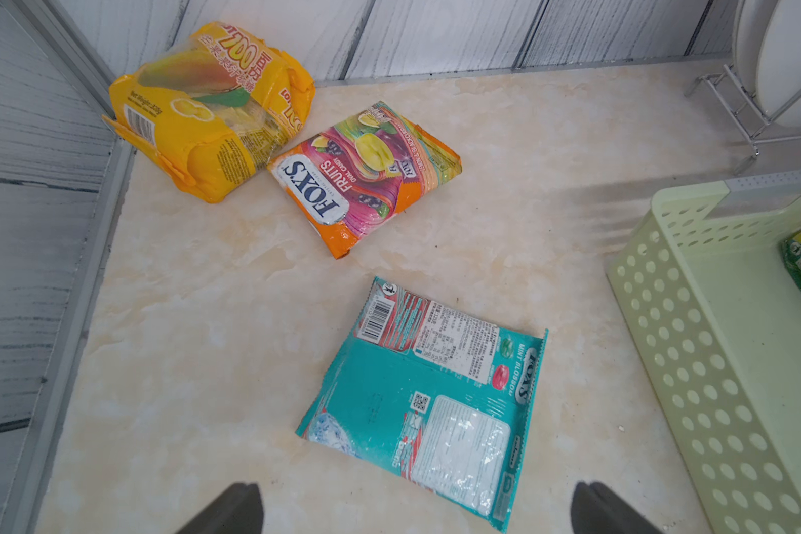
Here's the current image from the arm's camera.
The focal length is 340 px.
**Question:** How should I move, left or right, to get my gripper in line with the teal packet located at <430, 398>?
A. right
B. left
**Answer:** A

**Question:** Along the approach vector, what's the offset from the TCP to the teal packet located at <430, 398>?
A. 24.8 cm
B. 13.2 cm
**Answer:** B

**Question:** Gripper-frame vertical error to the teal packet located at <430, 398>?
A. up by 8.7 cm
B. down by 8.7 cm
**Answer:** B

